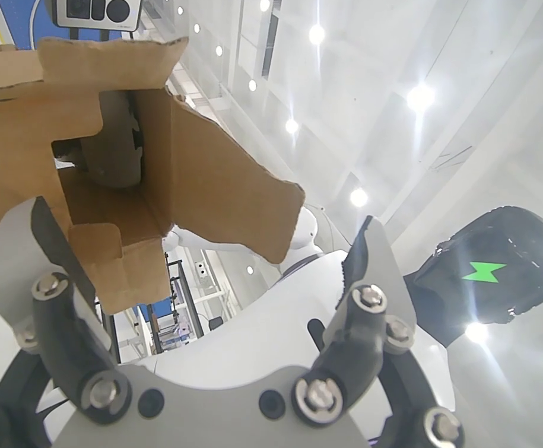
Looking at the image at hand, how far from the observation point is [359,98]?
4.409 m

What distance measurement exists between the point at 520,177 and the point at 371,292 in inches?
169.59

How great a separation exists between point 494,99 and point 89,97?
4.416 metres

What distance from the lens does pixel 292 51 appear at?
4.821 meters

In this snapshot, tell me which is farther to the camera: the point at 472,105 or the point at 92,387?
the point at 472,105

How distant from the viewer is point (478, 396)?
3.918 meters

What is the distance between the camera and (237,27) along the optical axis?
207.38 inches

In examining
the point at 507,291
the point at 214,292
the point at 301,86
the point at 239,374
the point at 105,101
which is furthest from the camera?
the point at 214,292

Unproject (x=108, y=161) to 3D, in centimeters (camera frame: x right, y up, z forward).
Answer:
(-9.4, 3.6, 14.9)

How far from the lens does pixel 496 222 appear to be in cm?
51.0

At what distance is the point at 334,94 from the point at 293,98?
841mm

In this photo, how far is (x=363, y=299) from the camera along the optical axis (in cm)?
8.7

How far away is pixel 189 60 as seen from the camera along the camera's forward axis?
6443mm

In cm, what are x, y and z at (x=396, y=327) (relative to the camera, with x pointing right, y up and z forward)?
(3.4, -2.8, 8.6)

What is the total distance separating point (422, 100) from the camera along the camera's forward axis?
3913 mm

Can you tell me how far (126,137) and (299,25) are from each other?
5.497 metres

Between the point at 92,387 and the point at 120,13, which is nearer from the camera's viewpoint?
the point at 92,387

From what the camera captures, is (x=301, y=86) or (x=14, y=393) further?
(x=301, y=86)

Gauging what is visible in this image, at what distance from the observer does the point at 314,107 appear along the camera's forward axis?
4988mm

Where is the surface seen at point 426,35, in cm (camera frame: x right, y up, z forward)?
(190.0, 228.3, 357.6)

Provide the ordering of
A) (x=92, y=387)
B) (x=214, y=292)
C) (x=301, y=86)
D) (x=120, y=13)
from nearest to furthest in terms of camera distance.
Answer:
(x=92, y=387) < (x=120, y=13) < (x=301, y=86) < (x=214, y=292)

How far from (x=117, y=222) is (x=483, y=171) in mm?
4407

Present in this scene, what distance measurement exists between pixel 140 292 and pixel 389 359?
0.107 m
